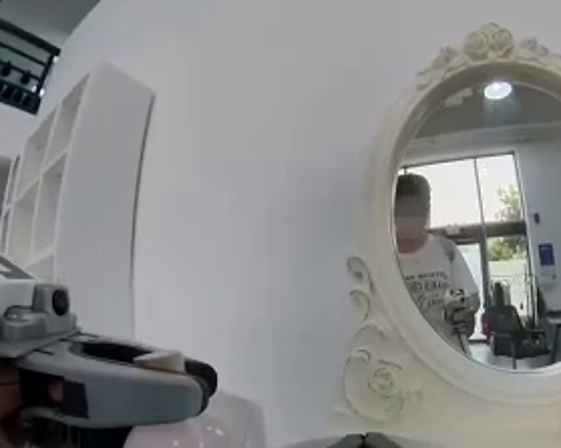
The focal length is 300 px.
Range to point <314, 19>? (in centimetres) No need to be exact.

Around 81cm

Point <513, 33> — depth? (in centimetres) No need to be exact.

Around 48cm

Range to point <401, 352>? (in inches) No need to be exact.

Around 18in

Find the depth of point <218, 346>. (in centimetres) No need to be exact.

Around 73cm

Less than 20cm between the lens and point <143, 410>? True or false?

True

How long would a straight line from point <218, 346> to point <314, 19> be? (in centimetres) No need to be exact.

Around 91cm

